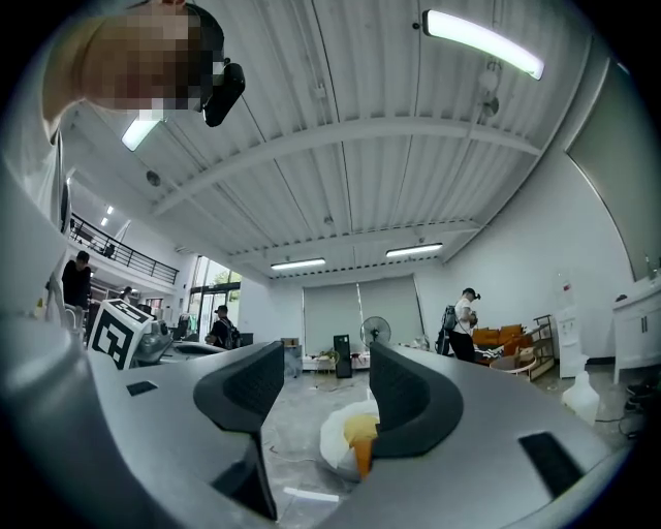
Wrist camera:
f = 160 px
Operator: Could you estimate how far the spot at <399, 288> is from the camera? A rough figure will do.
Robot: 431 cm or so.
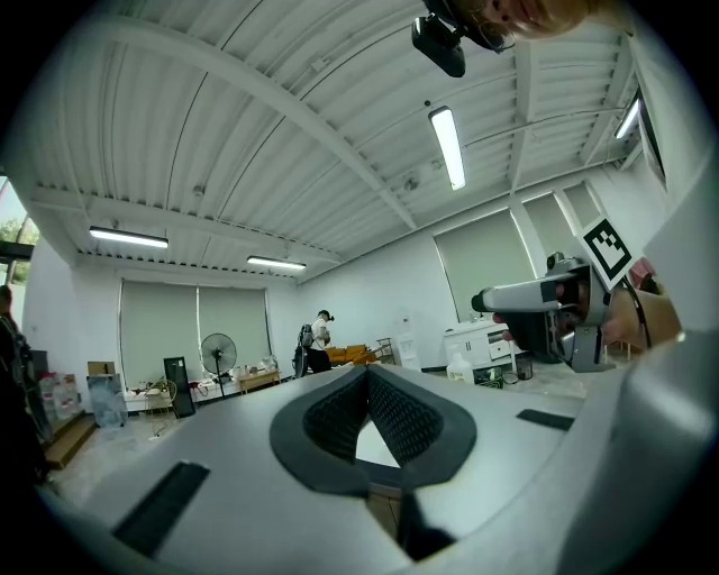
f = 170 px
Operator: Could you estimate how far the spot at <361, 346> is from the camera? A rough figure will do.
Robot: 355 cm or so.
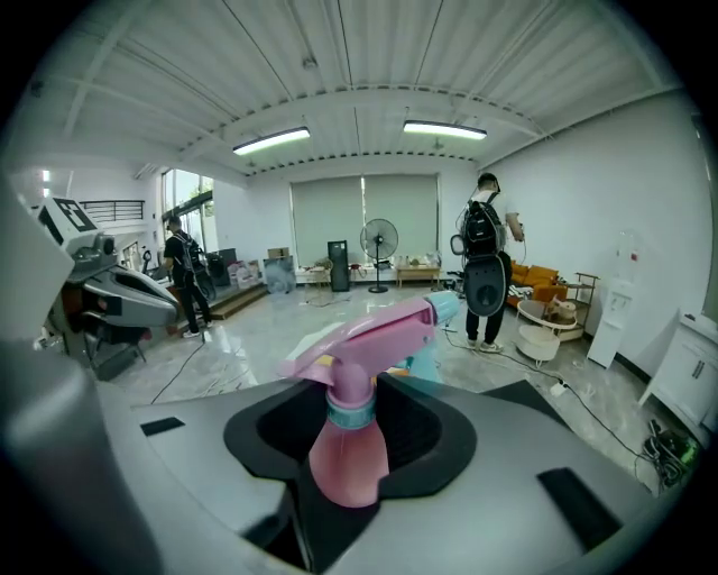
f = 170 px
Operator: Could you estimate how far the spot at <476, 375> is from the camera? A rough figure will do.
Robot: 115 cm or so.
